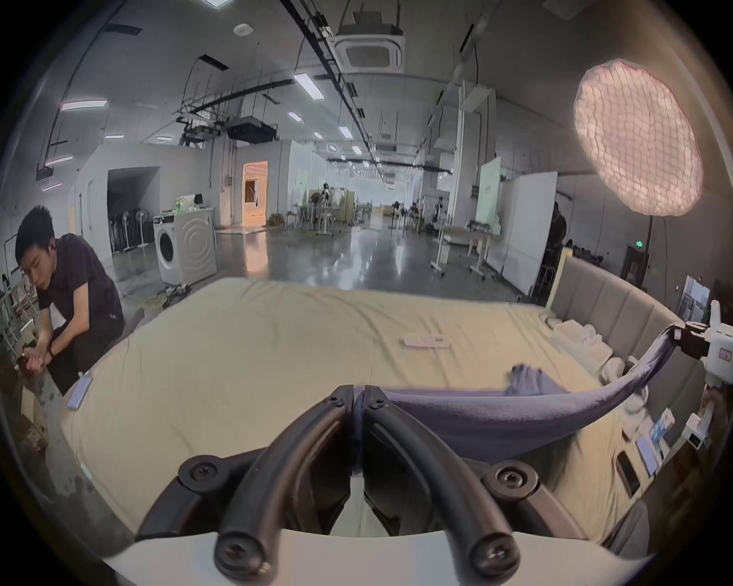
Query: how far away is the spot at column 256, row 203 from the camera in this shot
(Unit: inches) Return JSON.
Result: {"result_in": 255.0}
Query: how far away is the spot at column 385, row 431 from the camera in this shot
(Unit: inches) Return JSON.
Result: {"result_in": 2.8}
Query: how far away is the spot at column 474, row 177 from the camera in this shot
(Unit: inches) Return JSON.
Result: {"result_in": 194.9}
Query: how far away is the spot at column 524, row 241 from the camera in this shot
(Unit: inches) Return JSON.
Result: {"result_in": 104.1}
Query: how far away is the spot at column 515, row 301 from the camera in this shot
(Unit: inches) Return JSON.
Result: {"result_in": 95.2}
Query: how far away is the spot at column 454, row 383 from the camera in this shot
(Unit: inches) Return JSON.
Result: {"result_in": 20.4}
